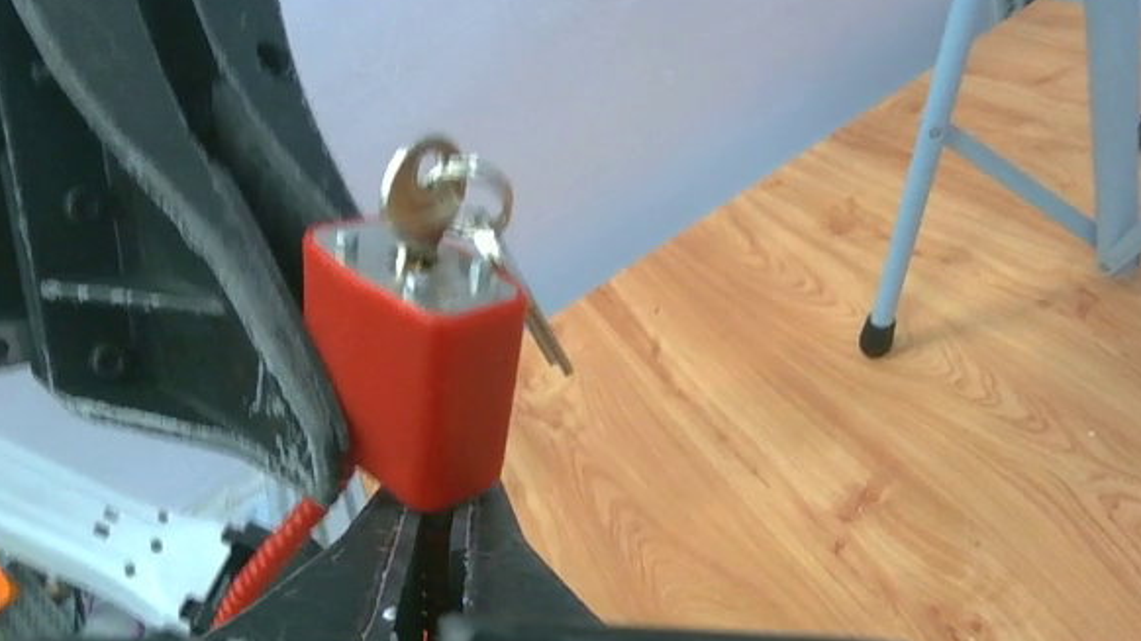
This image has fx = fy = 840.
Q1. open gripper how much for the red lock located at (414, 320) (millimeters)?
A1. 26 millimeters

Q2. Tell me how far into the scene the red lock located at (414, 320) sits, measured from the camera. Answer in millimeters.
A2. 101 millimeters

